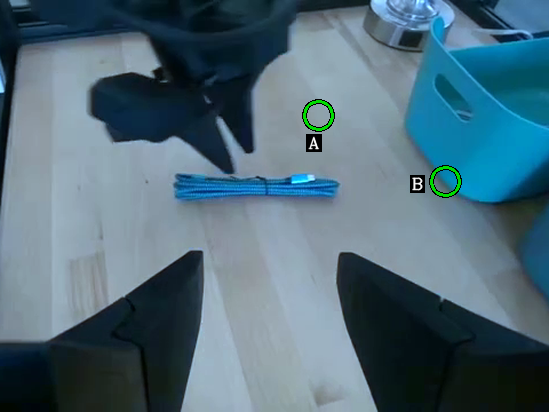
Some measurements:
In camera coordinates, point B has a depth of 42 centimetres.
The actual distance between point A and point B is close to 16 centimetres.
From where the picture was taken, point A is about 46 centimetres away.
